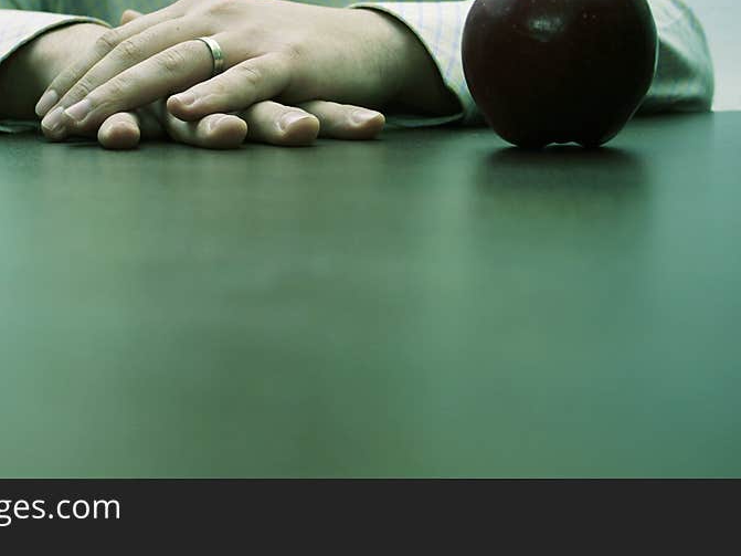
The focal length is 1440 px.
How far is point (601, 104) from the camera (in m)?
0.62
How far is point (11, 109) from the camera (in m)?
0.79
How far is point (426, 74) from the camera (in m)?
0.79
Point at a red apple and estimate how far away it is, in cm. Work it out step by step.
Pixel: (559, 54)
Endpoints: (466, 76), (656, 32)
Size in the image = √((656 - 466)² + (76 - 32)²) = 195 px
True size ≈ 8.4 cm
Distance = focal length · true size / size in the image = 1440 · 8.4 / 195 = 62.0 cm
